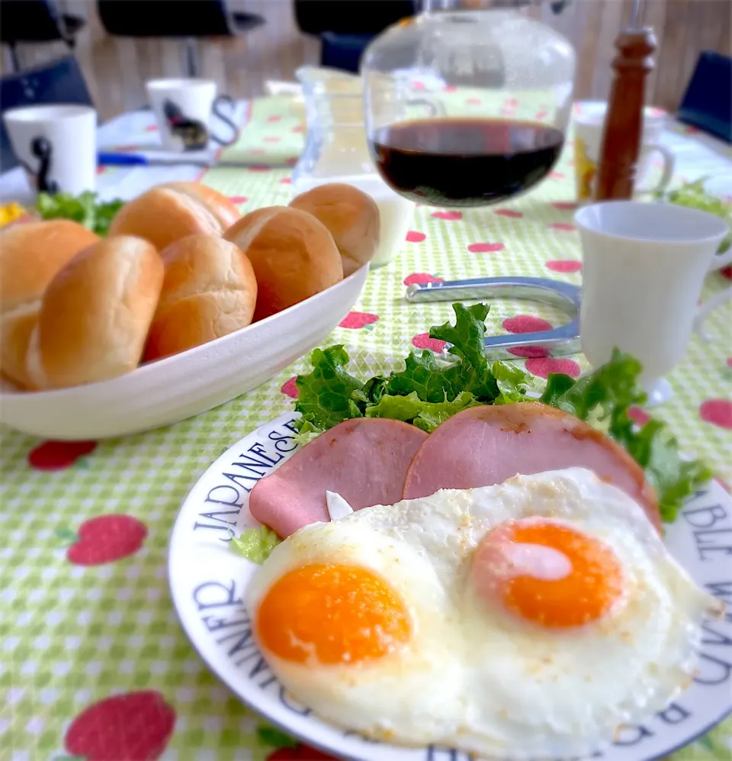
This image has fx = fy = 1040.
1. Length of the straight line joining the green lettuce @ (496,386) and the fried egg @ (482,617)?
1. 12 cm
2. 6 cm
1
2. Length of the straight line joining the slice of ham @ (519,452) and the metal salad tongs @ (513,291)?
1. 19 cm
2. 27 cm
1
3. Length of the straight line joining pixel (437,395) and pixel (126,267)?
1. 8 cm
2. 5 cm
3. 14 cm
3
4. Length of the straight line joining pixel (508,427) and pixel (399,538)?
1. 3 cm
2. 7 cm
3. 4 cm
2
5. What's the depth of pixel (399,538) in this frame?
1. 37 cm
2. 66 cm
1
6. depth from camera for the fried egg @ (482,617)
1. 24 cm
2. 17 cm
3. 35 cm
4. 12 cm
3
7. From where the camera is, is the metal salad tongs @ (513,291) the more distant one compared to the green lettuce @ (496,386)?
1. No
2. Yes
2
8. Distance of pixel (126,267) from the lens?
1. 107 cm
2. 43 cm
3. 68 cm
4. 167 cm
2
